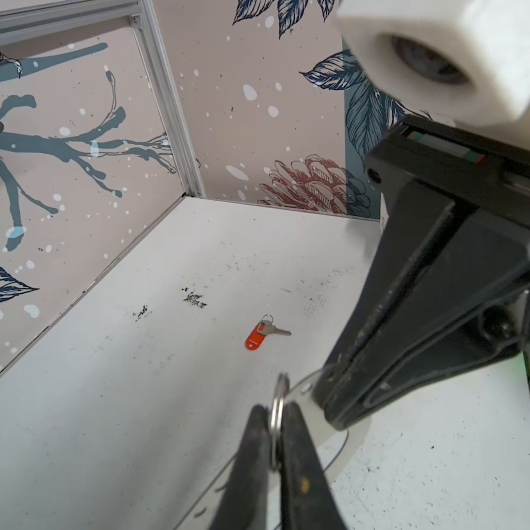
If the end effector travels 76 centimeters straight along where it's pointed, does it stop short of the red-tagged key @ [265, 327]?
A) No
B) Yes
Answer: A
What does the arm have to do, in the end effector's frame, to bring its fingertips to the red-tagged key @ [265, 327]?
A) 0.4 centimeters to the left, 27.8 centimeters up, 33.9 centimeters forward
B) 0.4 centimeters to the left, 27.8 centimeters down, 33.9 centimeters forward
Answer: B
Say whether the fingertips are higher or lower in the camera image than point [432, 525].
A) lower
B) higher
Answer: B
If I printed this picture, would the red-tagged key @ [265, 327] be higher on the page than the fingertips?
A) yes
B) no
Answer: A
